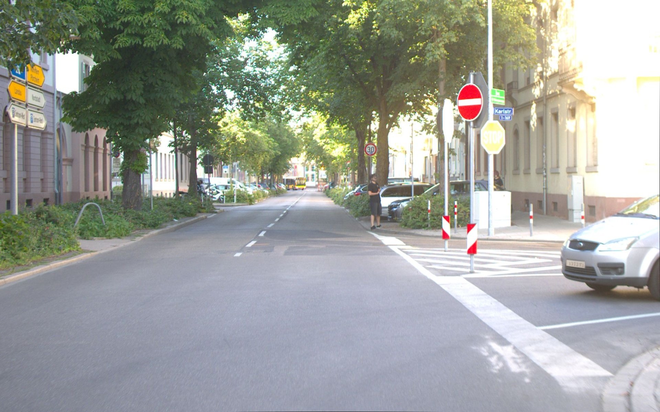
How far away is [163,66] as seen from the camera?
37352mm

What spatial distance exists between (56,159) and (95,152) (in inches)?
374

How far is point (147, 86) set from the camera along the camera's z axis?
1450 inches

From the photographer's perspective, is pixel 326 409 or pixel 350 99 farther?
pixel 350 99

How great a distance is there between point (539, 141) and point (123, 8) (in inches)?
751

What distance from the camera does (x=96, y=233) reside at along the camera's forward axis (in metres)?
31.7

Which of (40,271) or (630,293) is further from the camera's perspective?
(40,271)

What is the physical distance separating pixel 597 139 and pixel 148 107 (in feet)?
46.2

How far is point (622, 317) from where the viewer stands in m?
12.9

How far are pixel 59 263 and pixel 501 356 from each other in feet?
45.0

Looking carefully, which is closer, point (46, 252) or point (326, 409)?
point (326, 409)

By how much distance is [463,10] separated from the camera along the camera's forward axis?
32697 millimetres

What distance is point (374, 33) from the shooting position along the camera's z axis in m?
39.8

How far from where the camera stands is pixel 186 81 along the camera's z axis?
38285 millimetres

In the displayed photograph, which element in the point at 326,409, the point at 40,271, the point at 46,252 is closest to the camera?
the point at 326,409

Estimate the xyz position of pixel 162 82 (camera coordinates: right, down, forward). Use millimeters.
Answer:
(-5236, -3757, 37394)

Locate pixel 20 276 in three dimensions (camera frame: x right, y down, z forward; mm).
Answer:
(-4951, 1190, 18967)

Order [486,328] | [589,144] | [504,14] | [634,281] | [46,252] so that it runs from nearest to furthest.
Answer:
1. [486,328]
2. [634,281]
3. [46,252]
4. [504,14]
5. [589,144]

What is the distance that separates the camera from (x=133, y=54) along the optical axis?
38.0m

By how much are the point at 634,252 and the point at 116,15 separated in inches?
918

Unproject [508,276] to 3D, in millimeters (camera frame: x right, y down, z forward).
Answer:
(2792, 1141, 18154)

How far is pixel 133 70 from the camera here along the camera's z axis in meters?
37.9

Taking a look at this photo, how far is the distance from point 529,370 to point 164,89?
29306 millimetres
